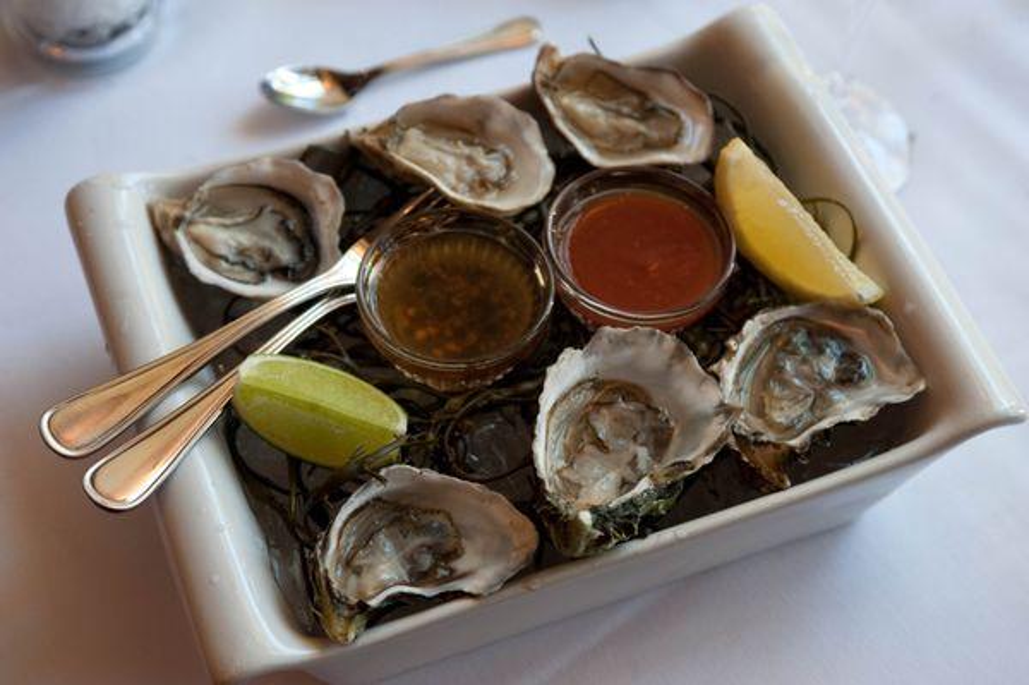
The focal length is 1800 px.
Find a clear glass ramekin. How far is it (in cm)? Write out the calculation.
Position in the image: (453, 366)
Endpoints: (357, 301), (553, 296)
Apparent size = √((553 - 357)² + (301 - 296)²) = 196 px
Actual size ≈ 6.6 cm
Distance = focal length · actual size / apparent size = 1800 · 6.6 / 196 = 60.6 cm
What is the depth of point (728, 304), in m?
0.624
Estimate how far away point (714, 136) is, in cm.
65.5
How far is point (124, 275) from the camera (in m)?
0.596
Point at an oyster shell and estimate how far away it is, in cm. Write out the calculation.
Position in the image: (621, 435)
Endpoints: (559, 548), (674, 339)
Apparent size = √((674 - 559)² + (548 - 339)²) = 239 px
Actual size ≈ 7.6 cm
Distance = focal length · actual size / apparent size = 1800 · 7.6 / 239 = 57.2 cm
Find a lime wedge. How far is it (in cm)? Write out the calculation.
Position in the image: (314, 409)
Endpoints: (237, 385), (402, 435)
Apparent size = √((402 - 237)² + (435 - 385)²) = 172 px
Actual size ≈ 5.4 cm
Distance = focal length · actual size / apparent size = 1800 · 5.4 / 172 = 56.5 cm
